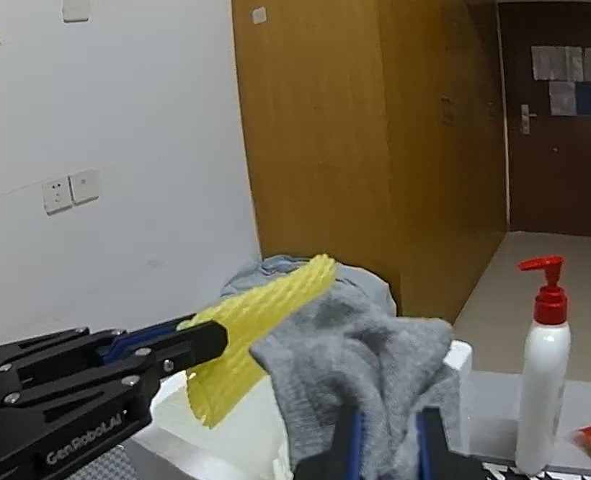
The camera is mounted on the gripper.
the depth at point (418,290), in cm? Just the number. 165.9
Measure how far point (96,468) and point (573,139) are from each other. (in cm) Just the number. 376.1
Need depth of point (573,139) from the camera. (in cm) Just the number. 304.1
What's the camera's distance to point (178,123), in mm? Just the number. 1414
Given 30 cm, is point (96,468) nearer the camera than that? No.
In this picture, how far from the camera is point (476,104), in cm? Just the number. 243.2
